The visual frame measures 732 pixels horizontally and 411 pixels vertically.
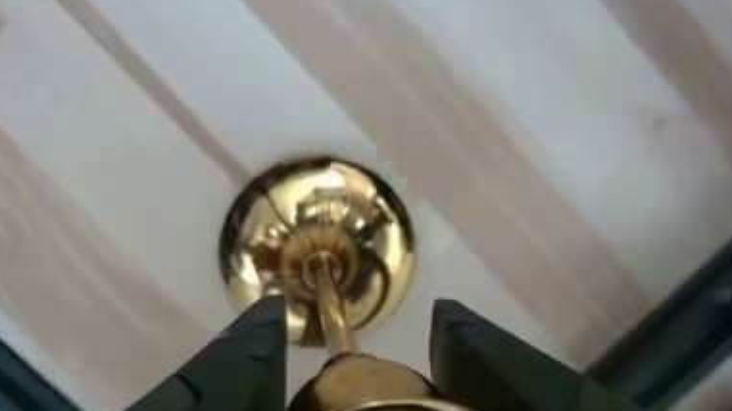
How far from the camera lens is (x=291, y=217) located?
0.697 feet

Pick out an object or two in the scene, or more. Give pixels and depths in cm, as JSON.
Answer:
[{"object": "gold candle stick holder", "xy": [319, 256], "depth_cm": 21.3}]

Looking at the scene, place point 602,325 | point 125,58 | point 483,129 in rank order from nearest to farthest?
point 125,58 < point 483,129 < point 602,325

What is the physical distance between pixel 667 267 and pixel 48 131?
0.23 metres

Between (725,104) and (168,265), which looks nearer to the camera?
(168,265)

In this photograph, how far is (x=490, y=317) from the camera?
0.24 metres

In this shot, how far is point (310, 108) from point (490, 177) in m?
0.07

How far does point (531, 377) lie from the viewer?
7.7 cm

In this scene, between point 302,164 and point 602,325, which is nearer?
point 302,164

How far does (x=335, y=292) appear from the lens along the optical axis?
0.21 m

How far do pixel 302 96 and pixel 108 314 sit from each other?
0.344 feet

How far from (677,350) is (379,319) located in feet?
0.35

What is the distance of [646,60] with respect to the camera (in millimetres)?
231

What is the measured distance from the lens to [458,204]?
23.0 centimetres

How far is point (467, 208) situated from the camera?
23.1 centimetres

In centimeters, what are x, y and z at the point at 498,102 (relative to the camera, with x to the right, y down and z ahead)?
(4.6, -3.6, 22.6)

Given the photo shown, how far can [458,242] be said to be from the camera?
0.764 feet

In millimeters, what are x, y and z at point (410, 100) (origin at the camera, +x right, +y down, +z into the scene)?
(15, -36, 221)
